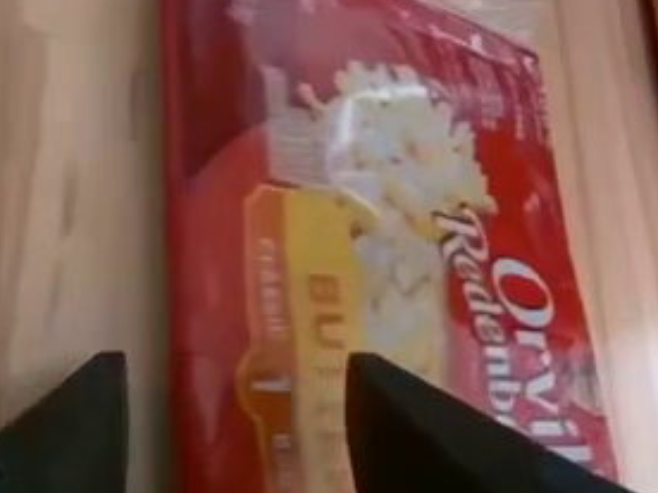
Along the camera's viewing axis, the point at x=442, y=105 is 5.9 inches out.
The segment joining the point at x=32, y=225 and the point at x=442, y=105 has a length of 3.2 inches.
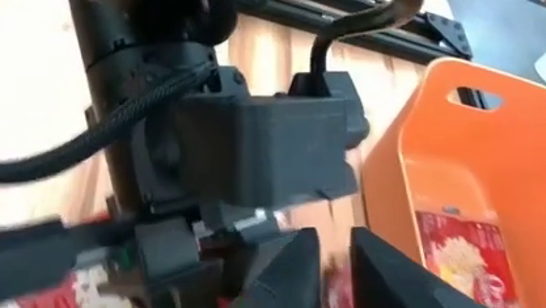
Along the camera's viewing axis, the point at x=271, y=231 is 7.7 inches out.
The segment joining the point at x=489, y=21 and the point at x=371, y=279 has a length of 108.5 inches.
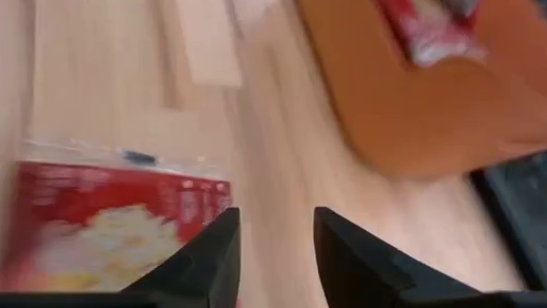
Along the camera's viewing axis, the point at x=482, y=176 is 14.4 inches out.
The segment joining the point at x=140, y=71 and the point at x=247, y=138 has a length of 3.2 inches.
